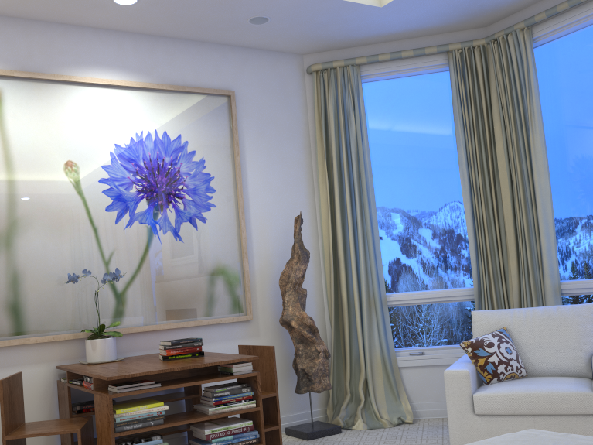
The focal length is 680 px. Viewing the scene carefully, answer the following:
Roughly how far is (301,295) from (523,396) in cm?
152

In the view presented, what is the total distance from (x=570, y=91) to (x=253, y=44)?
6.45 feet

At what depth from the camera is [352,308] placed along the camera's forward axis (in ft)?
14.9

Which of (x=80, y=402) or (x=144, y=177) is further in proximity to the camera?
(x=144, y=177)

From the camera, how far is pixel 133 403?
3029 millimetres

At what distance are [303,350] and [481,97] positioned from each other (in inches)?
78.0

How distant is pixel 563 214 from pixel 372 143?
1.31 m

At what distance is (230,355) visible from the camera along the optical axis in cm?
340

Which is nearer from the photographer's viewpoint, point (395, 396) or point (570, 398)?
point (570, 398)

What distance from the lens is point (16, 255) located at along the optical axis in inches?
140

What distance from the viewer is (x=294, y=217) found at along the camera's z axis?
435cm

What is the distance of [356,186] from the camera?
14.9 feet

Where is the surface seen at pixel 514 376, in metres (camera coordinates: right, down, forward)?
(1.10, 0.78, 3.47)

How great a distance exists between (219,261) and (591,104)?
2.36 m

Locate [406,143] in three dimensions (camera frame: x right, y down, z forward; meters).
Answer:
(0.74, -0.53, 4.67)

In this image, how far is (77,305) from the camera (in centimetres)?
371

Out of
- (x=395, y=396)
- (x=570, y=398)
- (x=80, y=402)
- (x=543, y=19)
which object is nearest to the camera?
(x=570, y=398)

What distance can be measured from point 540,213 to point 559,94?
731mm

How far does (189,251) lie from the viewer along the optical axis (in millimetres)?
4110

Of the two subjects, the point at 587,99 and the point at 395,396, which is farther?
the point at 395,396

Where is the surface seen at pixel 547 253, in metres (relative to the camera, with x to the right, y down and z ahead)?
(1.49, 0.19, 4.12)

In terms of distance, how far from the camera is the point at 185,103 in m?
4.22

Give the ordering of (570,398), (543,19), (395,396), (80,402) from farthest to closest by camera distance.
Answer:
(395,396), (543,19), (80,402), (570,398)
